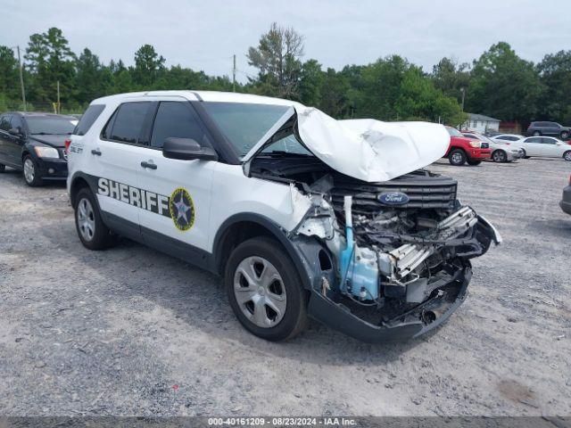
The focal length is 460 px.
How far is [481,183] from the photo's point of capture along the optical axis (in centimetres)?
1377

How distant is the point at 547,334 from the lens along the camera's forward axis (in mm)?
3758

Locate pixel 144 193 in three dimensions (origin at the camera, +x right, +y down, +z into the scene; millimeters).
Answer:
(-1359, -194, 4414)

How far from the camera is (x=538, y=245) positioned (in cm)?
657

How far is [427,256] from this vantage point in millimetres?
3213

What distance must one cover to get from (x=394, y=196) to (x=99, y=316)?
2.63 metres

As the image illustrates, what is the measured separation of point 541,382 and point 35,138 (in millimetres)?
10690

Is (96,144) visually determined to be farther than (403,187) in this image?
Yes

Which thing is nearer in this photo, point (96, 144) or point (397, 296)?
point (397, 296)

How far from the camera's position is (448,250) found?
137 inches

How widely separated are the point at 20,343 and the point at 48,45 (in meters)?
81.4

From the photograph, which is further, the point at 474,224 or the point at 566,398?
the point at 474,224

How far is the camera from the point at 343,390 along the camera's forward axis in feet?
9.70

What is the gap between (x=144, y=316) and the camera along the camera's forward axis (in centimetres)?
389

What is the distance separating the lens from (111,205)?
4992 mm

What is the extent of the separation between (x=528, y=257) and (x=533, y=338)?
8.51 ft

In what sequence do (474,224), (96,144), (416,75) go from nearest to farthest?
(474,224) < (96,144) < (416,75)

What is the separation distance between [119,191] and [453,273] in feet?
11.1

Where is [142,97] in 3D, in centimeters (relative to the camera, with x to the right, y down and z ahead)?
(-152, -124, 486)

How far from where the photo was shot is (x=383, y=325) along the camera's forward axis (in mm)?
3012

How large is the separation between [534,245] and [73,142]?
643 centimetres

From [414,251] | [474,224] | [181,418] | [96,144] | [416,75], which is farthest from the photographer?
[416,75]

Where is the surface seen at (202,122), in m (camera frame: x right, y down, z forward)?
(-0.72, -0.79, 3.96)
